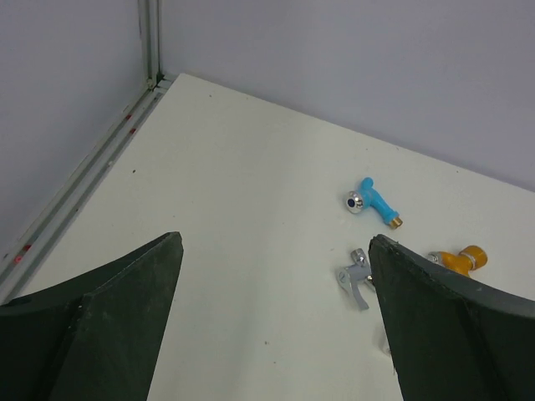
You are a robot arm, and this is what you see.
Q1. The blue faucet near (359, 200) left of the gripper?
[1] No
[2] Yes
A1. 1

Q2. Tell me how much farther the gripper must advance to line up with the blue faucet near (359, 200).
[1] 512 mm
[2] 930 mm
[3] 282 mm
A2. 3

